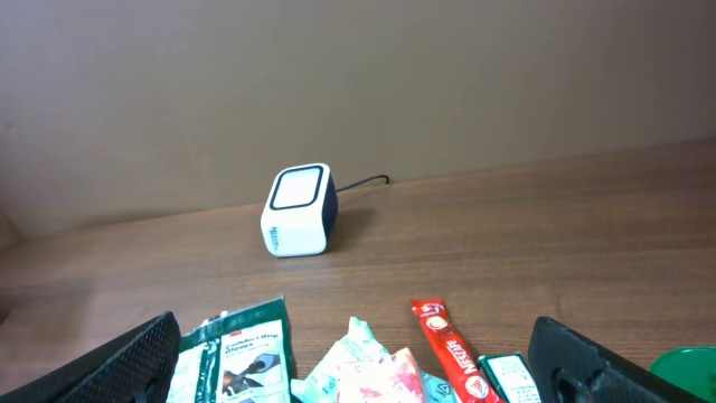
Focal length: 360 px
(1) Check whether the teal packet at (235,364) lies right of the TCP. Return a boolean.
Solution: False
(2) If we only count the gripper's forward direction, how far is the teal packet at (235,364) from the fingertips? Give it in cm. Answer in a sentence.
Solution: Along where the gripper points, the separation between its tips and the teal packet at (235,364) is 16.1 centimetres.
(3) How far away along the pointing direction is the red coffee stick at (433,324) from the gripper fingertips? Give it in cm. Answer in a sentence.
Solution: In the gripper's forward direction, the gap from the tips to the red coffee stick at (433,324) measures 16.2 centimetres.
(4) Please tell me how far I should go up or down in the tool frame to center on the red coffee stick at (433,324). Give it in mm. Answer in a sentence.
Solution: In the gripper frame, the vertical correction needed to align with the red coffee stick at (433,324) is 149 millimetres down.
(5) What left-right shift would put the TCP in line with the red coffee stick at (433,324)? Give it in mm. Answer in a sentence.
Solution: The side-to-side move that centers the gripper on the red coffee stick at (433,324) is 65 millimetres to the right.
